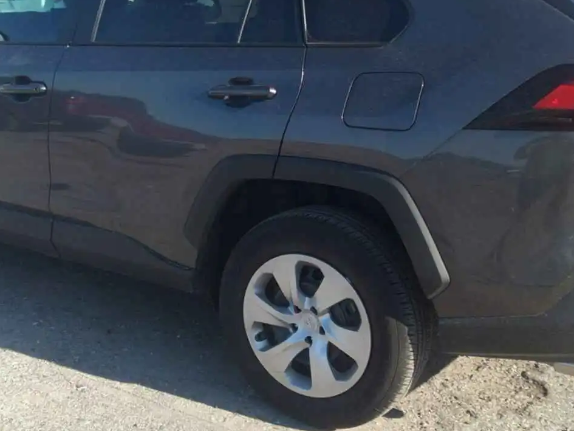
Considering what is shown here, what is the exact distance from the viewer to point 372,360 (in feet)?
10.3

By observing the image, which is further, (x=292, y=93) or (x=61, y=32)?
(x=61, y=32)

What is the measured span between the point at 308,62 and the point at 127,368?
1.58 metres

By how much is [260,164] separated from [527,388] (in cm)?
149

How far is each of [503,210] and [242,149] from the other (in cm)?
97

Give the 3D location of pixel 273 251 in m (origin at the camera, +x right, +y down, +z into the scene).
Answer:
(-0.05, 0.13, 3.25)

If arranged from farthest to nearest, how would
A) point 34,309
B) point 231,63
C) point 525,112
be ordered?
point 34,309 > point 231,63 > point 525,112

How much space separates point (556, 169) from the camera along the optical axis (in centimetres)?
277

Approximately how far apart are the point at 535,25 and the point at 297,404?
5.33 ft

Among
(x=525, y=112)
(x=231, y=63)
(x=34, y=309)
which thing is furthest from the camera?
(x=34, y=309)

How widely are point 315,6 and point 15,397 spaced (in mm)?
1956

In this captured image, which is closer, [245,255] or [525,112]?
[525,112]

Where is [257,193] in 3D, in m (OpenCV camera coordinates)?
(-0.12, -0.09, 3.45)

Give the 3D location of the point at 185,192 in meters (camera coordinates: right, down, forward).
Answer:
(-0.40, -0.09, 3.44)

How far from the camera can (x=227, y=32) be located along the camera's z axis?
11.2ft

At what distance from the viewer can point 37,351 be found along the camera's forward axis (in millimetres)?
3942

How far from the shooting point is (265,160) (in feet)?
10.5

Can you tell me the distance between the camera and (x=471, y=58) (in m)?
2.86

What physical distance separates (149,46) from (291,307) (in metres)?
1.22

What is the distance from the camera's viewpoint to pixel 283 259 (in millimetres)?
3246

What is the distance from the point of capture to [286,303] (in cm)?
334

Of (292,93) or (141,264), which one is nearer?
(292,93)

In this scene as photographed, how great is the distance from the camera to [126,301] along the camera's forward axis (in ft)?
14.8
